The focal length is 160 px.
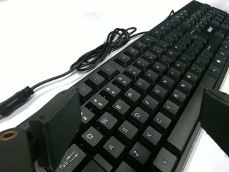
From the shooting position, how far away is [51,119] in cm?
6.6

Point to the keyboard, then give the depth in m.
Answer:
(161, 72), 0.184 m

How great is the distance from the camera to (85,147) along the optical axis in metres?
0.13

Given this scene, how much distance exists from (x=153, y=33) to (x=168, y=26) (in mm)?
39

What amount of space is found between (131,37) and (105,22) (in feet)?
0.23

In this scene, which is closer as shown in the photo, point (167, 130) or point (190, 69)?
point (167, 130)

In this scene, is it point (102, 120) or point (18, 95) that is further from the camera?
point (18, 95)

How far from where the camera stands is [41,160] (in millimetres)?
67

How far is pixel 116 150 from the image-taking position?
0.12 meters

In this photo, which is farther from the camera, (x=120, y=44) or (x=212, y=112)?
(x=120, y=44)

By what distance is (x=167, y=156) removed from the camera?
12.3 cm

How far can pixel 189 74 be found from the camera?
18.5 cm

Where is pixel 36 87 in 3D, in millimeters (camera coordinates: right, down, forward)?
(-85, 1, 176)

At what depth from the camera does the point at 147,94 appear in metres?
0.17

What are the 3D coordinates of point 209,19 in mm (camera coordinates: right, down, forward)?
(191, -134, 294)

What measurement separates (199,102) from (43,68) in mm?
193

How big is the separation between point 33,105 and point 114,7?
267mm

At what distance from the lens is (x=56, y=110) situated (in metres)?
0.07
